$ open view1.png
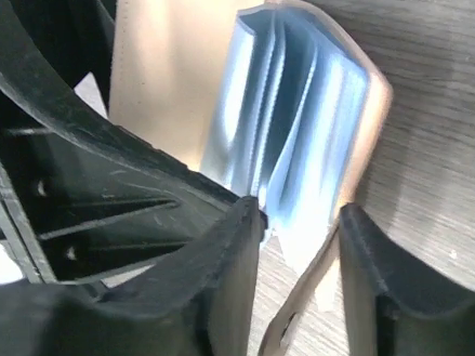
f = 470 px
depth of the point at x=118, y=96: 203 millimeters
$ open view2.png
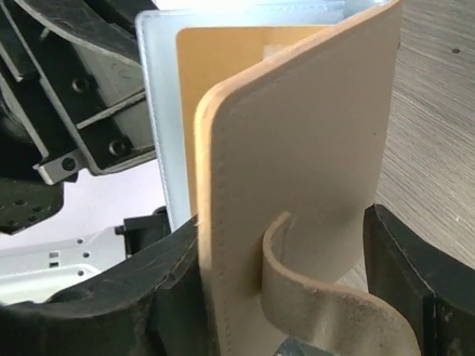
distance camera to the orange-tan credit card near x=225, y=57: 129 millimeters
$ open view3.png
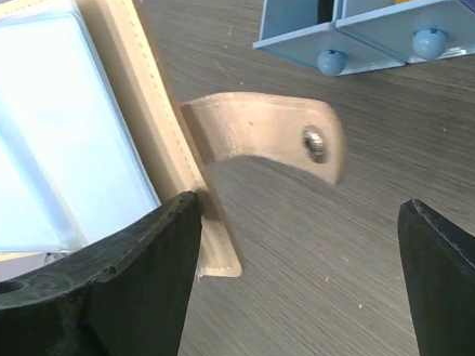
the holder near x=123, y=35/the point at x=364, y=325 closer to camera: the holder near x=123, y=35
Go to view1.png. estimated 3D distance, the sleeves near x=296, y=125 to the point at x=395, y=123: 47 millimeters
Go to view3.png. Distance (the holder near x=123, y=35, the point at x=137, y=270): 70 millimeters
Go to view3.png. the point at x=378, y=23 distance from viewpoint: 245 millimeters
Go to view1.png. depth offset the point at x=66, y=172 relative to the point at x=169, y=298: 99 millimeters
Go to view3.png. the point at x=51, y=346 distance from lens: 69 millimeters
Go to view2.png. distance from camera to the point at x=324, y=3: 121 millimeters
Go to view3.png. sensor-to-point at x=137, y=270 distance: 99 millimeters
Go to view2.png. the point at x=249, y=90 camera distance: 87 millimeters
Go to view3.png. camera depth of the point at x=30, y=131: 168 millimeters
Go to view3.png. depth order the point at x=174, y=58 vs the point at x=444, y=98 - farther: the point at x=174, y=58
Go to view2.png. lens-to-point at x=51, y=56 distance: 201 millimeters
